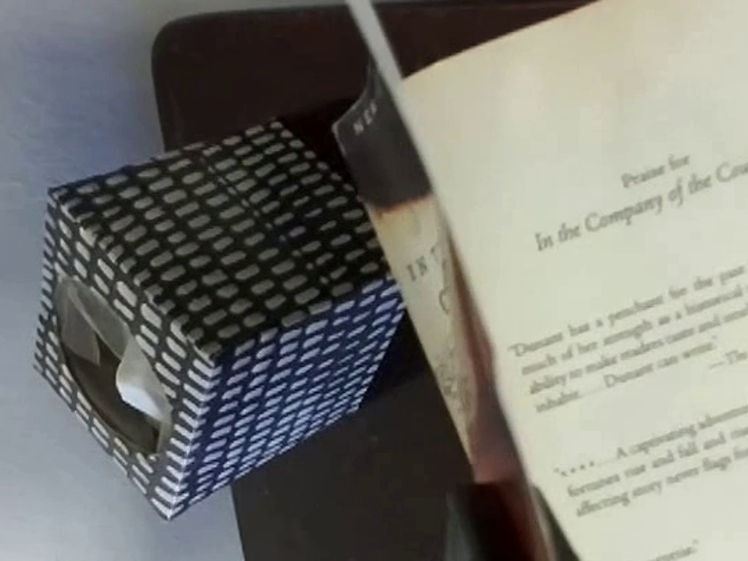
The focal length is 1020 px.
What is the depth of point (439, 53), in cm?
41.7
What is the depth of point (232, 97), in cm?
52.0
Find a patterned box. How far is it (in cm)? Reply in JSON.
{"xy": [223, 306], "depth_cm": 40.7}
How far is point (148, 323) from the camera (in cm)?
40.9
